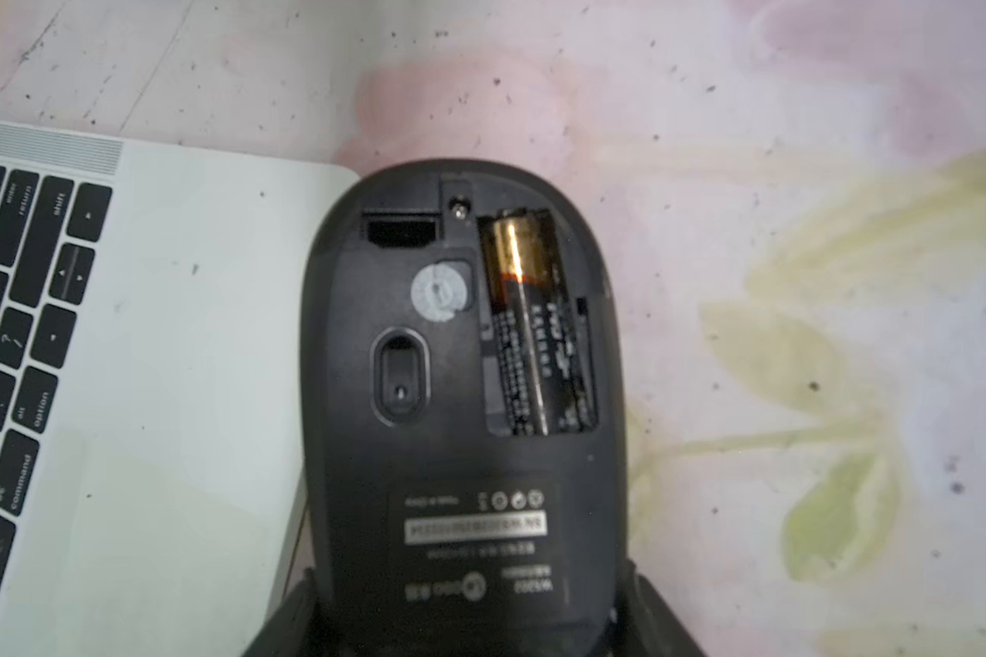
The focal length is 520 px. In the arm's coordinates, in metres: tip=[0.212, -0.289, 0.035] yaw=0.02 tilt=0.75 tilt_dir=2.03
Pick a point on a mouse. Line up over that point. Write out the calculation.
Mouse: pixel (455, 422)
Spot straight below the gripper: (469, 607)
Offset right in the picture ≈ 0.003 m
Offset up in the picture ≈ 0.031 m
Picture right, in the arm's axes = (cos(yaw), sin(yaw)) = (cos(0.02), sin(0.02)) = (1.000, 0.020)
Picture up, in the arm's axes = (-sin(yaw), cos(yaw)) = (-0.020, 1.000)
Move = offset right × picture right + offset up × picture up = 0.003 × (1.000, 0.020) + 0.031 × (-0.020, 1.000) = (0.002, 0.031) m
Goal = tip + move = (0.212, -0.289) + (0.002, 0.031) = (0.214, -0.258) m
Distance to move = √(0.002² + 0.031²) = 0.031 m
Lined up already (within 0.02 m)? 0.031 ≥ 0.02, so no
